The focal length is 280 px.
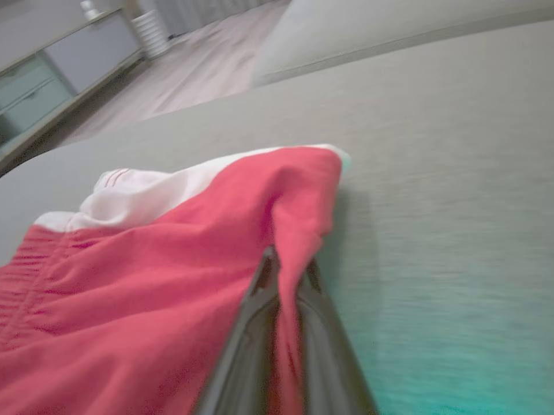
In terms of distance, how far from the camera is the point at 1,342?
12.3 cm

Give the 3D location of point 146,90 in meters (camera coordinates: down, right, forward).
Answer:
(-0.847, -0.945, 2.145)

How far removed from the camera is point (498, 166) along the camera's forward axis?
121 millimetres

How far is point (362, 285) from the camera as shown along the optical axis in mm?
104

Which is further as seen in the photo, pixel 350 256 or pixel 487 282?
pixel 350 256

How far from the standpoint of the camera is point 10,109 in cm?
169.0

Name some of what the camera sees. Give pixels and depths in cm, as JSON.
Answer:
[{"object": "low cabinet", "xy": [0, 98], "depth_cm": 164.0}]

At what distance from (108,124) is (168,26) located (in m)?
2.325

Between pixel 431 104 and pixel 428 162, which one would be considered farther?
pixel 431 104

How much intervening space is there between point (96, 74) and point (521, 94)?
8.953ft

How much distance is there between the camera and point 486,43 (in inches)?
8.35

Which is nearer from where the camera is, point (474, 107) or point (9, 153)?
point (474, 107)

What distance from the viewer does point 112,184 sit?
0.583 ft

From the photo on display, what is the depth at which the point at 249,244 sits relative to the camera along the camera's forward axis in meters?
0.113

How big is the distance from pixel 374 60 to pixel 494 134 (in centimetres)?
15.0

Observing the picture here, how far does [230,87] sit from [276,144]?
4.977 feet

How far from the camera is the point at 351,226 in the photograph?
0.405 feet

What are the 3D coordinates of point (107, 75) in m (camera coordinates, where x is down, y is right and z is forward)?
(-1.034, -1.334, 2.315)
